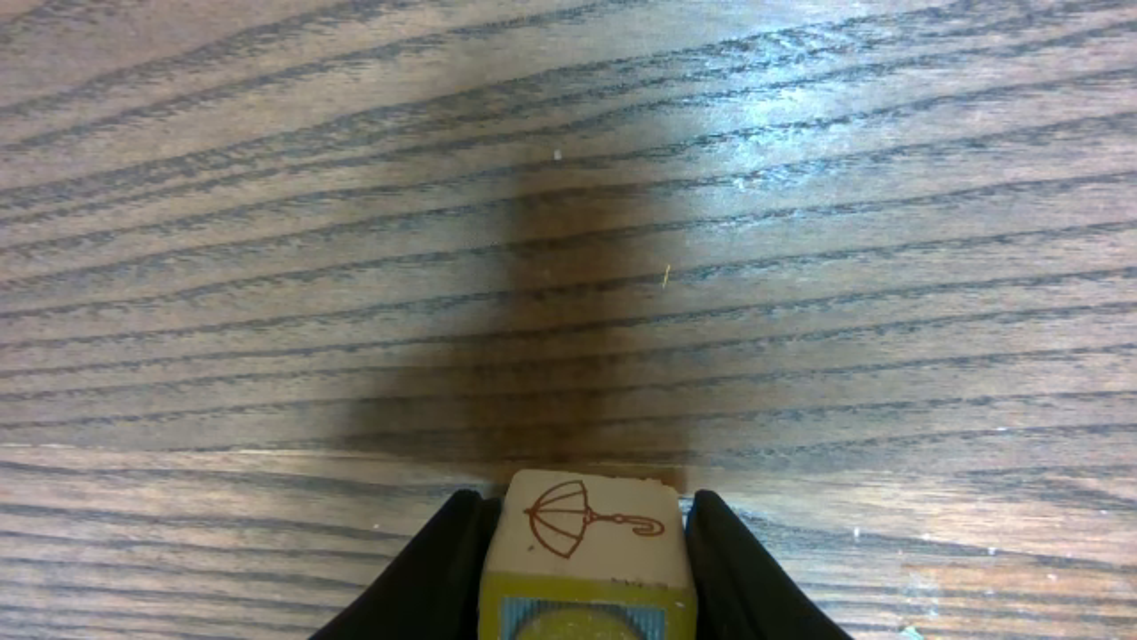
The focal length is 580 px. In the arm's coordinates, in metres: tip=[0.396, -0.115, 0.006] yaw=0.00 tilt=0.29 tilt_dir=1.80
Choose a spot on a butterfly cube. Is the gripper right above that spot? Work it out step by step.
Butterfly cube: at (587, 576)
Where the gripper would land: (564, 525)
Offset right in the image ≈ 0.004 m
Offset up in the image ≈ 0.004 m
Image right, in the arm's axes = (cos(yaw), sin(yaw)) = (cos(0.00), sin(0.00)) = (1.000, 0.000)
Image up, in the arm's axes = (-sin(yaw), cos(yaw)) = (0.000, 1.000)
Move = offset right × image right + offset up × image up = 0.004 × (1.000, 0.000) + 0.004 × (0.000, 1.000) = (0.004, 0.004) m
Goal = tip + move = (0.396, -0.115) + (0.004, 0.004) = (0.400, -0.111) m
Distance to move = √(0.004² + 0.004²) = 0.006 m
Lined up (within 0.02 m)? 0.006 < 0.02, so yes
